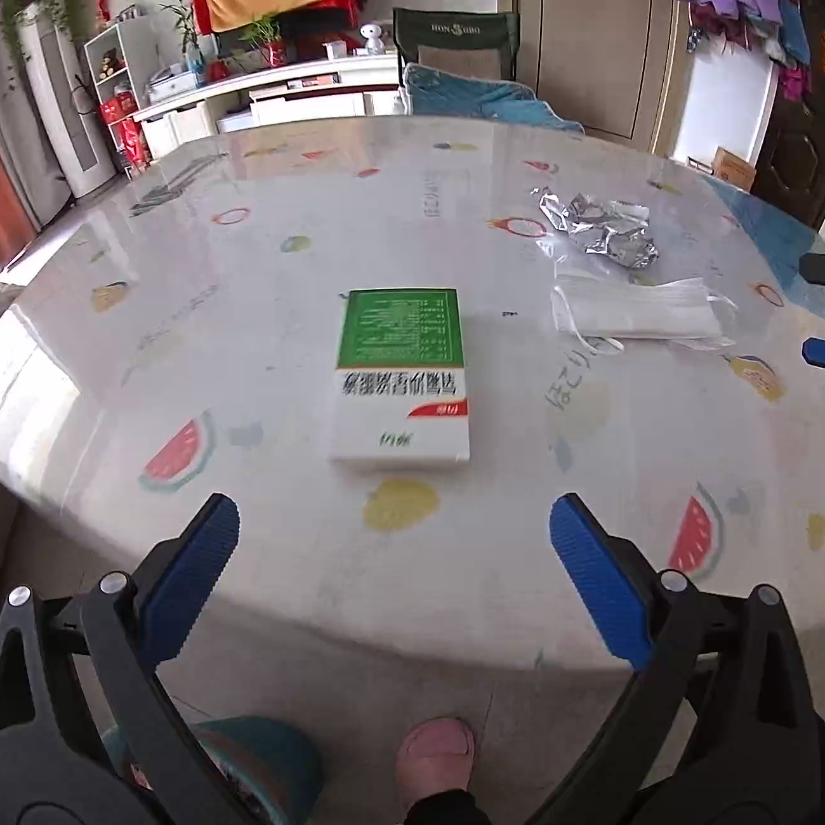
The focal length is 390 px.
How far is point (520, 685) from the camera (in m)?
0.13
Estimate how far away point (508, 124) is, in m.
0.50
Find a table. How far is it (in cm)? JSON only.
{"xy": [138, 355], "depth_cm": 25.0}
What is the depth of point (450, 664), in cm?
13.6
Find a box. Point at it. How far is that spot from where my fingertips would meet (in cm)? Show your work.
Where the fingertips would meet: pixel (394, 498), depth ~ 13.1 cm
Box: pixel (403, 375), depth ~ 19.7 cm
Forward = object depth - fingertip depth = 19.7 - 13.1 = 6.6 cm
Right of the fingertips ~ 0.4 cm
Down from the fingertips ~ -4.5 cm
Distance = sqrt(forward**2 + right**2 + down**2) = sqrt(6.6**2 + 0.4**2 + (-4.5)**2) = 8.0 cm
